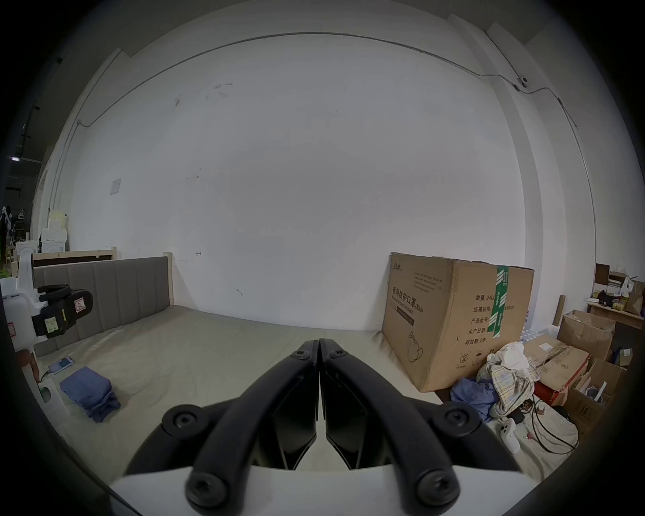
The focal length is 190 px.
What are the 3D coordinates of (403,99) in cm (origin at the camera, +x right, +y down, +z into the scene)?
(62.4, -122.0, 104.1)

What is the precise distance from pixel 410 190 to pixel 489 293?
815mm

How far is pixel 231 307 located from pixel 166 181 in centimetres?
114.0

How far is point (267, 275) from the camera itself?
1.139m

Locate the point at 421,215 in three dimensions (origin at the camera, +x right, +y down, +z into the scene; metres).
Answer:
(0.633, -0.275, 1.102)

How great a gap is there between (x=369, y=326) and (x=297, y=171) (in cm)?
107.5

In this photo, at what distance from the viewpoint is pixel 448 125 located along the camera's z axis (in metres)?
1.042

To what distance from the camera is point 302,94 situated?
106.0 centimetres

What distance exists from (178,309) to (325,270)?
107.0cm

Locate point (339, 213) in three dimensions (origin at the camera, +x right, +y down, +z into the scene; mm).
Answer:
(102, -271, 1112)

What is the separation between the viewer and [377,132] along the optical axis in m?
1.070

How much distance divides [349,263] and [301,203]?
46.6 centimetres

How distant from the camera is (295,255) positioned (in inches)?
44.52

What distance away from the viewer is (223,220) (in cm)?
112.2

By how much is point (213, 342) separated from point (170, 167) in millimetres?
1368

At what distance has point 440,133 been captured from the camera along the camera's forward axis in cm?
105.2

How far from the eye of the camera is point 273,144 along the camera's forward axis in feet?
3.570

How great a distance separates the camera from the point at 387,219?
1.109 metres
